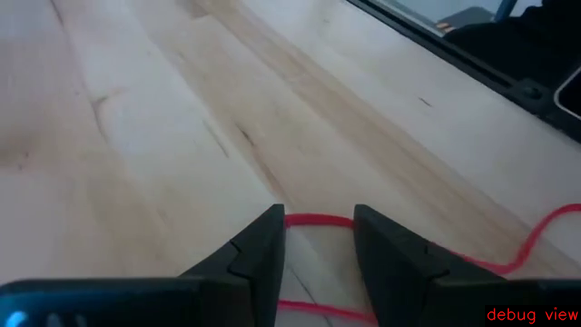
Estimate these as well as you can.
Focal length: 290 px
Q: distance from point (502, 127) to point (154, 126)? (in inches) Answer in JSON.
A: {"answer_in": 6.7}
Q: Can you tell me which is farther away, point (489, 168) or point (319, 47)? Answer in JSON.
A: {"answer": "point (319, 47)"}
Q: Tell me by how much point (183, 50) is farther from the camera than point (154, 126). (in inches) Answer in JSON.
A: {"answer_in": 1.4}
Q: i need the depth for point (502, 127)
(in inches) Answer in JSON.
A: {"answer_in": 5.8}
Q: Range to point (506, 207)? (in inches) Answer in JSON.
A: {"answer_in": 4.7}
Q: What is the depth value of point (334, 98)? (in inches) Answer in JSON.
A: {"answer_in": 6.0}
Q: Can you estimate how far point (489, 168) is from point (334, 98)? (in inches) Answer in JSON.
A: {"answer_in": 3.1}
